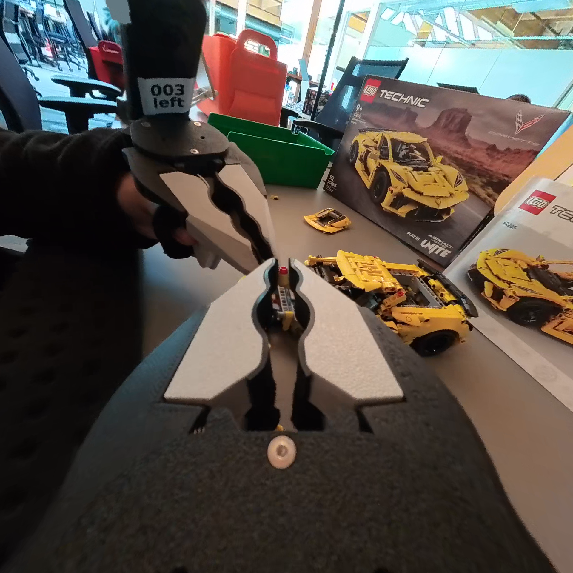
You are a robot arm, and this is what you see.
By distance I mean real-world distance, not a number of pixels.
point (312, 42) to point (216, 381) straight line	6139 millimeters
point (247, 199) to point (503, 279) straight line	360 millimeters
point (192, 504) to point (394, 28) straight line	6872 millimeters
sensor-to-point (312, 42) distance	4314 millimeters
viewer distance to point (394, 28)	4479 millimeters
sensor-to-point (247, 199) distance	176 millimeters
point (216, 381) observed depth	68 millimeters
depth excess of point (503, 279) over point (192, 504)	284 millimeters
